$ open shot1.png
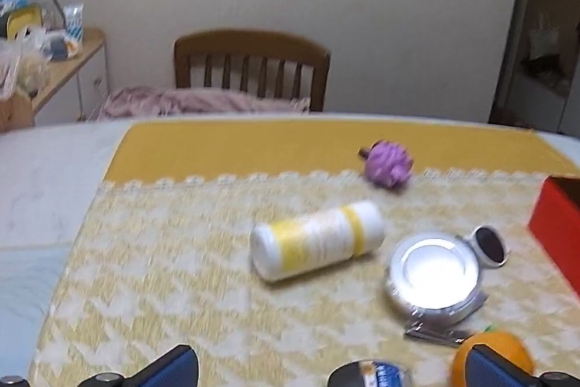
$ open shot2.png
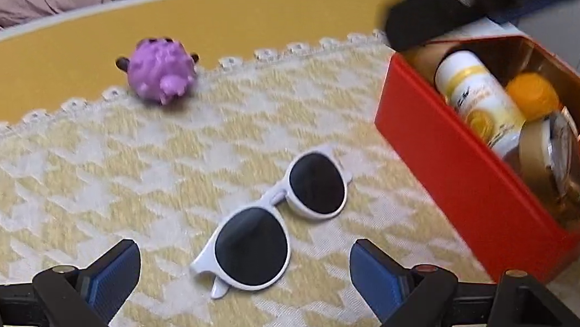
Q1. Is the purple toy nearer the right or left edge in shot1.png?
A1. right

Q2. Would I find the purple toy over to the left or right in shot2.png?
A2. left

